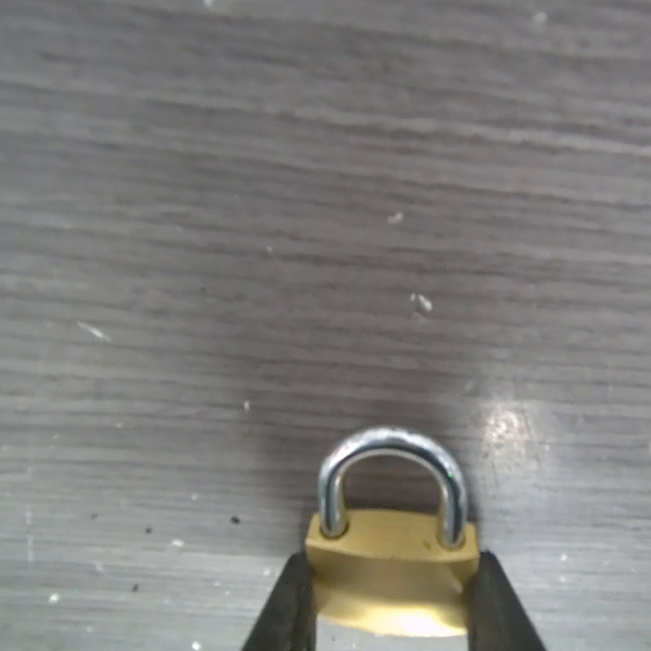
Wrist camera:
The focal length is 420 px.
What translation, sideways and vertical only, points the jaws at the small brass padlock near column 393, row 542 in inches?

right: 0.1 and up: 0.5

